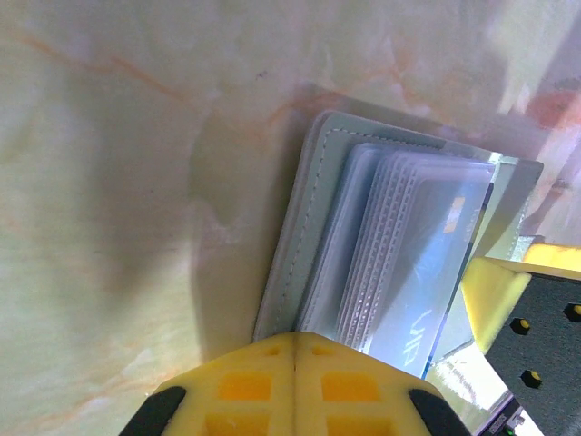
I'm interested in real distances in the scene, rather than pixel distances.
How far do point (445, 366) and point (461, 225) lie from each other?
0.127 m

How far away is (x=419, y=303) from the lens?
107 mm

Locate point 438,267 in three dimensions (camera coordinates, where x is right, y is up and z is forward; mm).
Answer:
(45, -15, 108)

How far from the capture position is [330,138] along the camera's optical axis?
0.077 m

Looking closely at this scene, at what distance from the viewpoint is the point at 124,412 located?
71mm

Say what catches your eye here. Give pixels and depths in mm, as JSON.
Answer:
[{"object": "holder", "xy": [304, 218], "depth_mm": 80}, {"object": "card", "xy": [440, 253], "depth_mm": 106}]

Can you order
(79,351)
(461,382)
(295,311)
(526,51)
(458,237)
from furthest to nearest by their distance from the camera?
(461,382) > (526,51) > (458,237) > (295,311) > (79,351)

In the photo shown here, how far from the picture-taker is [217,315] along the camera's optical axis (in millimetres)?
78

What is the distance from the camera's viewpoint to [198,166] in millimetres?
63

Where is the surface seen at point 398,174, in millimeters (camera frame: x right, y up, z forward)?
(24, 10, 81)

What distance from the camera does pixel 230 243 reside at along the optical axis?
74mm

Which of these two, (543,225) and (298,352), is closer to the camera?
(298,352)

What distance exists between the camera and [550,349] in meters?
0.117

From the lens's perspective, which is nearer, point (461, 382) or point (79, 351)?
point (79, 351)

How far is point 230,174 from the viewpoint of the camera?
0.068 metres

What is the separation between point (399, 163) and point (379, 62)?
2.5 centimetres

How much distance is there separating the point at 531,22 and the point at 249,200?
0.131 meters
